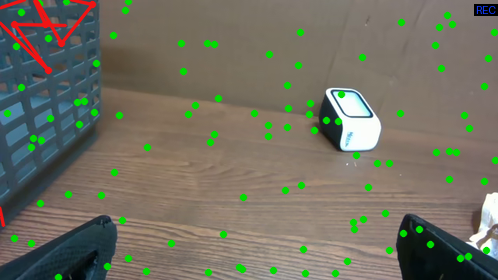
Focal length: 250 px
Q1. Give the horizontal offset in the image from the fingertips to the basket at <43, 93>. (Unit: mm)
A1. 230 millimetres left

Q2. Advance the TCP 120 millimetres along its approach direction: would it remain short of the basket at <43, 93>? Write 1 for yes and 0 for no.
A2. 1

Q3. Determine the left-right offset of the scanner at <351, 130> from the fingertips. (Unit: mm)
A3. 190 millimetres right

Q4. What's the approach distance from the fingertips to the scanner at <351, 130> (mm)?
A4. 366 millimetres

